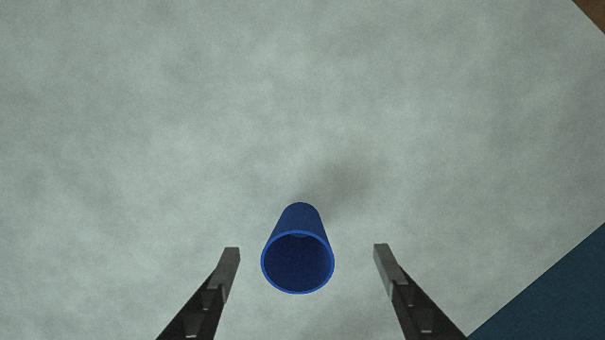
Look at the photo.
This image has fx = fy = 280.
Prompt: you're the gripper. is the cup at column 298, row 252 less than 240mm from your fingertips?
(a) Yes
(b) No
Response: a

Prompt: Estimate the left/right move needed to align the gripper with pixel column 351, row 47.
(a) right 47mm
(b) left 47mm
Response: a

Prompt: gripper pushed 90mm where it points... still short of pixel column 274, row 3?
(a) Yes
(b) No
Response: a

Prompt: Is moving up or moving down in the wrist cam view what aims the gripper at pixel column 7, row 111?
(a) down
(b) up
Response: b

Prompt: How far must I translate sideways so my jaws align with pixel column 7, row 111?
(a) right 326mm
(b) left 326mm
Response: b

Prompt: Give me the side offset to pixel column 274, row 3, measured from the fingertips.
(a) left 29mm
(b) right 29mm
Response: a

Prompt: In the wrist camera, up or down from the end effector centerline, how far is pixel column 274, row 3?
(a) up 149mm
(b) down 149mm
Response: a

